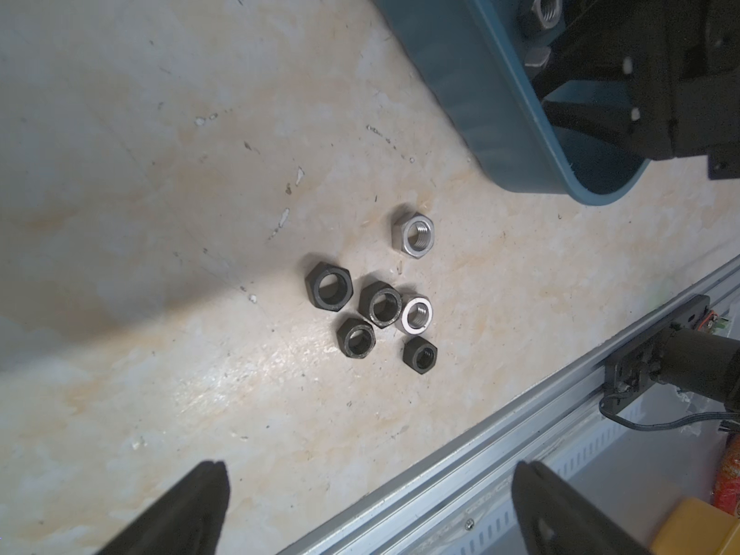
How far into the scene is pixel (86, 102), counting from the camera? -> 12.1 centimetres
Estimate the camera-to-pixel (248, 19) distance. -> 14.2 centimetres
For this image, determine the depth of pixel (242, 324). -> 16.1 centimetres
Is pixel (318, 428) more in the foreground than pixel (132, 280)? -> nope
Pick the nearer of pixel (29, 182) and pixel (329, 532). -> pixel (29, 182)
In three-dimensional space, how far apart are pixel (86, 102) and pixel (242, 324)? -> 10.6 centimetres
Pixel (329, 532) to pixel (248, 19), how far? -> 28.3 centimetres
